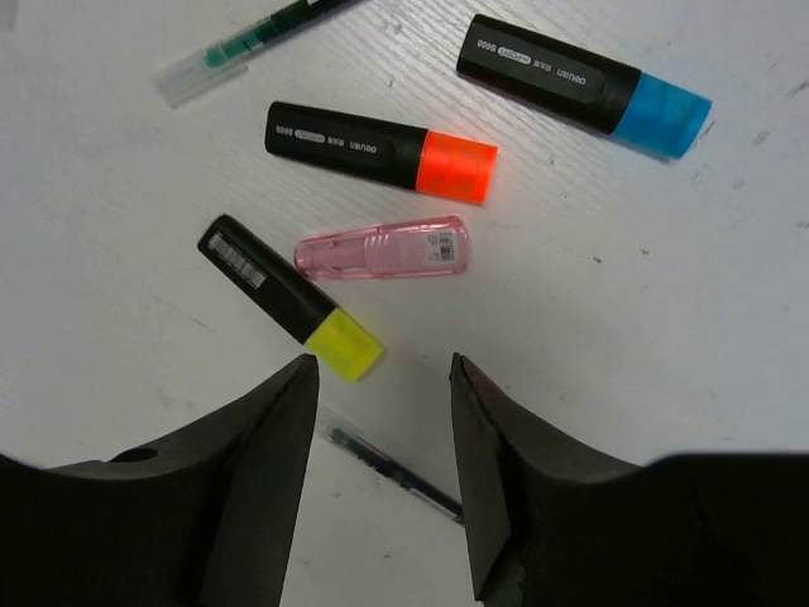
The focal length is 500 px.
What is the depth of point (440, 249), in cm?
23.1
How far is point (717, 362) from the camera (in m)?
0.25
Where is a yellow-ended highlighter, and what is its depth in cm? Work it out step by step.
Position in the image: (268, 278)
Opposite edges: (209, 229), (369, 367)
Size in pixels = √((369 − 209)² + (367 − 229)²) = 211 px
Physical size ≈ 10.4 cm
Depth = focal length × physical size / size in pixels = 500 × 10.4 / 211 = 24.6 cm
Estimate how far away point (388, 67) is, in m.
0.22
